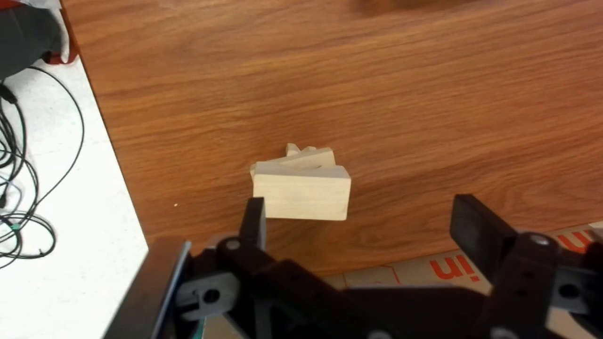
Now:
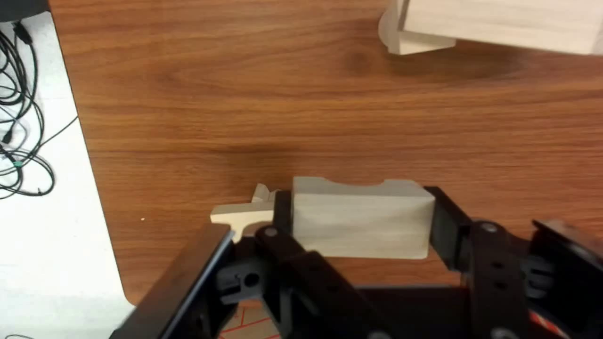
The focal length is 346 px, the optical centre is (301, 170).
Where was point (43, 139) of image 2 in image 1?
[39, 196]
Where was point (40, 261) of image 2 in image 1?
[49, 327]
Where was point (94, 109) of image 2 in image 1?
[115, 96]
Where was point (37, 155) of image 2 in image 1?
[35, 214]
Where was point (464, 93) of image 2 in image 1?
[469, 16]
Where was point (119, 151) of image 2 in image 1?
[144, 136]
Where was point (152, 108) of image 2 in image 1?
[172, 85]
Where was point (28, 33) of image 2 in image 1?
[12, 92]
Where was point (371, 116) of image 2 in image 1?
[385, 54]
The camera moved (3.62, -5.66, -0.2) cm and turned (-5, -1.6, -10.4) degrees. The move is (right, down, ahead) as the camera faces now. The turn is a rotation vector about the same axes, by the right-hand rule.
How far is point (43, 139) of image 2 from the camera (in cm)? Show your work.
In image 1: (39, 196)
Lens distortion: small
Without the rotation = (39, 196) rotated by (5, 1.6, 10.4) degrees = (55, 120)
Parallax in y = 120 - 139 = -19 px
Pixels from centre = 120 - 170 = -50 px
Depth = (focal length · move down - pixels from centre · move ahead) / parallax = (346 · (-5.66) - (-50) · (-0.2)) / (-19) = (-1958.36 - 10) / (-19) = -1968.36 / (-19) = 103.6 cm
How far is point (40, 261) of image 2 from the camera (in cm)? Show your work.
In image 1: (49, 327)
Lens distortion: small
Without the rotation = (49, 327) rotated by (5, 1.6, 10.4) degrees = (50, 245)
Parallax in y = 245 - 261 = -16 px
Pixels from centre = 245 - 170 = 75 px
Depth = (focal length · move down - pixels from centre · move ahead) / parallax = (346 · (-5.66) - 75 · (-0.2)) / (-16) = (-1958.36 - (-15)) / (-16) = -1943.36 / (-16) = 121.5 cm
